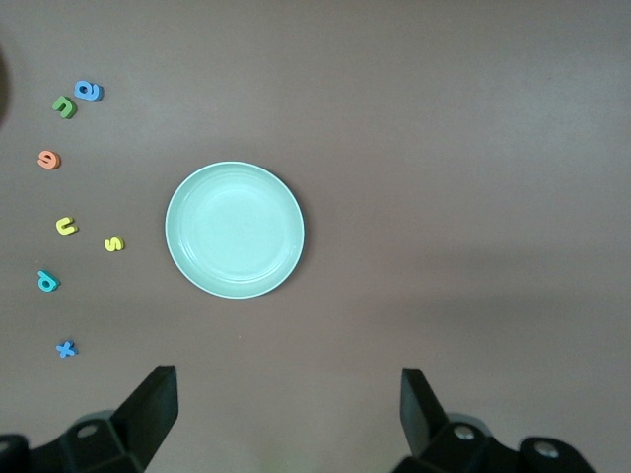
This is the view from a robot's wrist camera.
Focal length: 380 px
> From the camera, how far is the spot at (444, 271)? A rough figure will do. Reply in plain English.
Relative to the camera, the spot at (444, 271) sits at a depth of 575 mm.
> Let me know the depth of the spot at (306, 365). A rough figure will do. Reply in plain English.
The spot at (306, 365) is at a depth of 609 mm.
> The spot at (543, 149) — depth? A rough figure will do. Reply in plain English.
The camera sees the spot at (543, 149) at a depth of 538 mm.
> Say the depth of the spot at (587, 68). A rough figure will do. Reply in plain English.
The image puts the spot at (587, 68) at a depth of 517 mm.
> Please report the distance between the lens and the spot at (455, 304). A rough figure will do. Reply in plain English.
The estimated depth of the spot at (455, 304) from the camera is 584 mm.
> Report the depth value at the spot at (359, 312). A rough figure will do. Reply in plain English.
The scene depth at the spot at (359, 312) is 590 mm.
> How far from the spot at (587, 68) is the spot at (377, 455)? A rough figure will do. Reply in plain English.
The vector from the spot at (377, 455) to the spot at (587, 68) has a length of 667 mm.
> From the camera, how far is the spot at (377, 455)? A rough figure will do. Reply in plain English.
The distance between the lens and the spot at (377, 455) is 637 mm.
